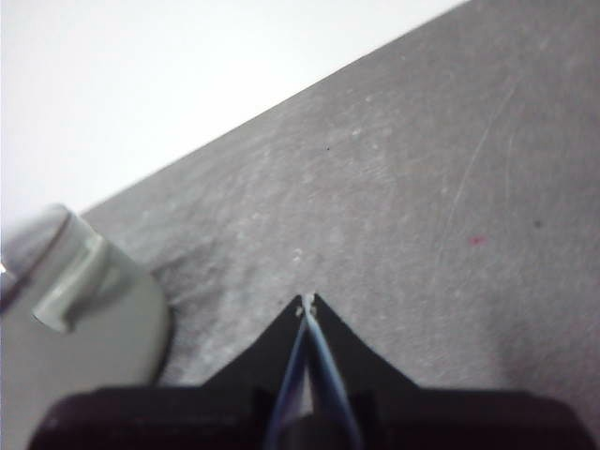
Seen from the camera, which is farther off, the point at x=82, y=254 or the point at x=87, y=180? point at x=87, y=180
I need to know if the point at x=204, y=175 is closer than 70 inches to the camera. yes
Find the distance between the point at x=520, y=382 and the camera. Answer in inches. 8.0
Please report the distance between the lens and the point at x=105, y=290. Answer in inches. 12.7
Please tell me whether the point at x=85, y=68 or the point at x=431, y=123 is farther from the camera. point at x=85, y=68
